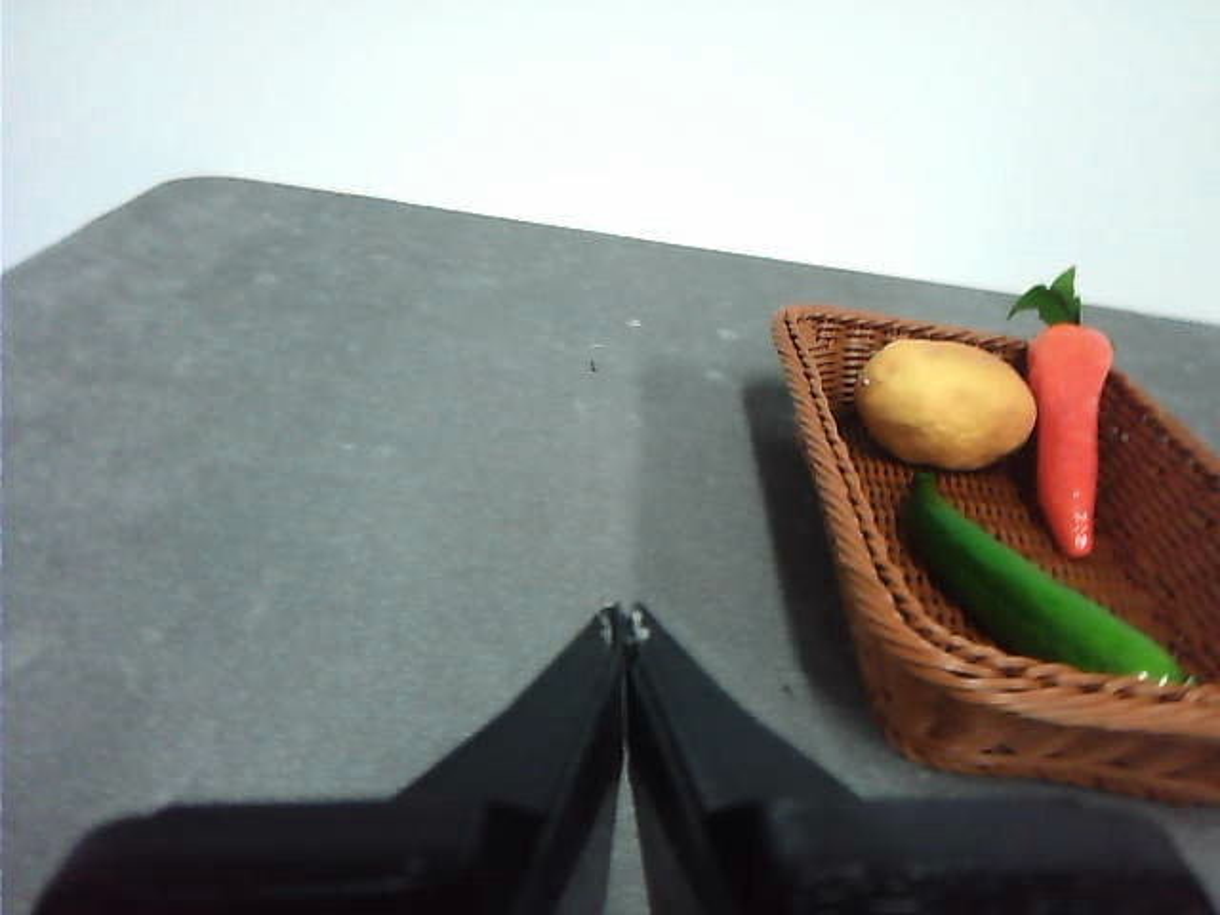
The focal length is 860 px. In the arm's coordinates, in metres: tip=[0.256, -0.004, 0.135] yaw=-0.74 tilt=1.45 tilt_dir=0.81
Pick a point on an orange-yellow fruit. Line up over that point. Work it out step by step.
Orange-yellow fruit: at (946, 405)
Going straight down, the gripper lands: below the image
Gap right in the image ≈ 0.161 m
Gap up in the image ≈ 0.263 m
Image right, in the arm's axes = (cos(yaw), sin(yaw)) = (cos(-0.74), sin(-0.74)) = (0.738, -0.674)
Image up, in the arm's axes = (-sin(yaw), cos(yaw)) = (0.674, 0.738)
Move = gap right × image right + gap up × image up = 0.161 × (0.738, -0.674) + 0.263 × (0.674, 0.738) = (0.296, 0.086) m
New position = tip + move = (0.256, -0.004) + (0.296, 0.086) = (0.552, 0.082) m
Distance to move = √(0.296² + 0.086²) = 0.308 m
Lined up to begin with (within 0.02 m)? 0.308 ≥ 0.02, so no
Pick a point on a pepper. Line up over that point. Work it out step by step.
Pepper: at (1028, 597)
Going straight down, the gripper lands: below the image
Gap right in the image ≈ 0.163 m
Gap up in the image ≈ 0.150 m
Image right, in the arm's axes = (cos(yaw), sin(yaw)) = (cos(-0.74), sin(-0.74)) = (0.738, -0.674)
Image up, in the arm's axes = (-sin(yaw), cos(yaw)) = (0.674, 0.738)
Move = gap right × image right + gap up × image up = 0.163 × (0.738, -0.674) + 0.150 × (0.674, 0.738) = (0.221, 0.001) m
New position = tip + move = (0.256, -0.004) + (0.221, 0.001) = (0.477, -0.003) m
Distance to move = √(0.221² + 0.001²) = 0.221 m
Lined up to begin with (within 0.02 m)? 0.221 ≥ 0.02, so no
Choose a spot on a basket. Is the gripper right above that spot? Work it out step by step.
Basket: at (898, 630)
Going straight down, the gripper lands: below the image
Gap right in the image ≈ 0.091 m
Gap up in the image ≈ 0.092 m
Image right, in the arm's axes = (cos(yaw), sin(yaw)) = (cos(-0.74), sin(-0.74)) = (0.738, -0.674)
Image up, in the arm's axes = (-sin(yaw), cos(yaw)) = (0.674, 0.738)
Move = gap right × image right + gap up × image up = 0.091 × (0.738, -0.674) + 0.092 × (0.674, 0.738) = (0.129, 0.007) m
New position = tip + move = (0.256, -0.004) + (0.129, 0.007) = (0.385, 0.003) m
Distance to move = √(0.129² + 0.007²) = 0.129 m
Lined up (within 0.02 m)? 0.129 ≥ 0.02, so no
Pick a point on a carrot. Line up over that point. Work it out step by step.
Carrot: at (1072, 435)
Going straight down, the gripper lands: below the image
Gap right in the image ≈ 0.226 m
Gap up in the image ≈ 0.266 m
Image right, in the arm's axes = (cos(yaw), sin(yaw)) = (cos(-0.74), sin(-0.74)) = (0.738, -0.674)
Image up, in the arm's axes = (-sin(yaw), cos(yaw)) = (0.674, 0.738)
Move = gap right × image right + gap up × image up = 0.226 × (0.738, -0.674) + 0.266 × (0.674, 0.738) = (0.346, 0.044) m
New position = tip + move = (0.256, -0.004) + (0.346, 0.044) = (0.602, 0.040) m
Distance to move = √(0.346² + 0.044²) = 0.349 m
Lined up to begin with (within 0.02 m)? 0.349 ≥ 0.02, so no
